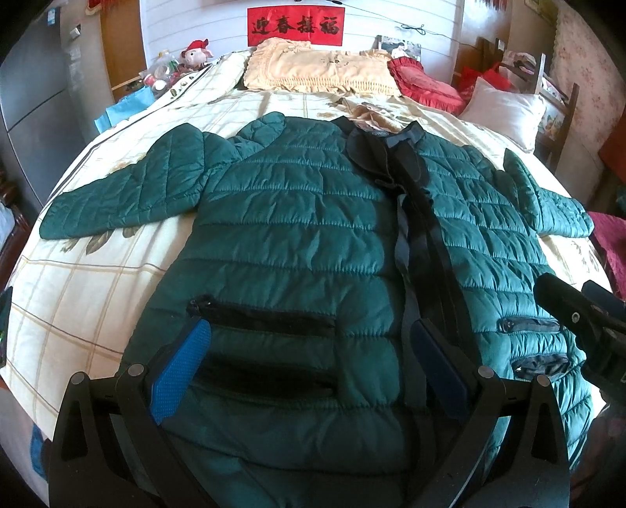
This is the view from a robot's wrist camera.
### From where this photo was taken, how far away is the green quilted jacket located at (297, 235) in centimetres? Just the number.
21

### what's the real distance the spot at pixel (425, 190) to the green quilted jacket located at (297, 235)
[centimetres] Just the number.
17

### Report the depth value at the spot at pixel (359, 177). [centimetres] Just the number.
26

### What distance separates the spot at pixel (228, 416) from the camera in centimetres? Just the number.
11

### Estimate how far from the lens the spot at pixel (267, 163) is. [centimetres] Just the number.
27

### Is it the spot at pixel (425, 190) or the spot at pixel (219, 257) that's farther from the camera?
spot at pixel (425, 190)

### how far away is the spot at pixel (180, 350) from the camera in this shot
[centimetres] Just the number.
8

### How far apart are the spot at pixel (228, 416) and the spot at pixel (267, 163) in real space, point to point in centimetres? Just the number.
26

